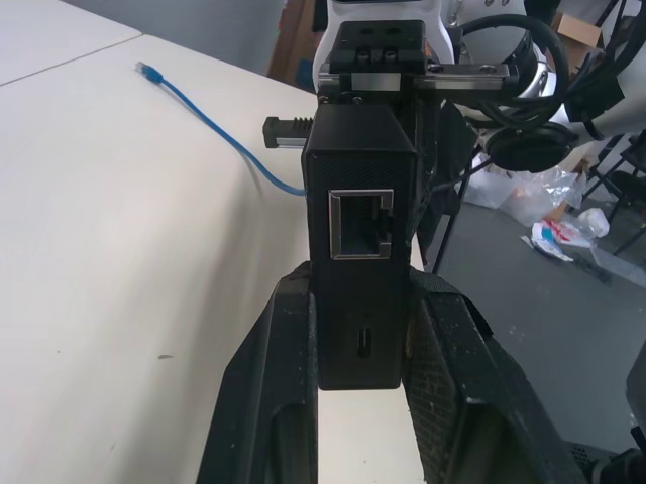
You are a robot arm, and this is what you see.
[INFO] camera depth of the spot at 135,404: 177 millimeters.
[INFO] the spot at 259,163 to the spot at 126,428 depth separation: 208 millimeters.
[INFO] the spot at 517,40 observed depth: 257 millimeters.
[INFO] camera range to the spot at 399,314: 85 millimeters.
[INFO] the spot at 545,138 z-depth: 291 millimeters.
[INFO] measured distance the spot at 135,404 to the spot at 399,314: 148 millimeters.
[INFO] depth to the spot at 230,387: 63 millimeters.
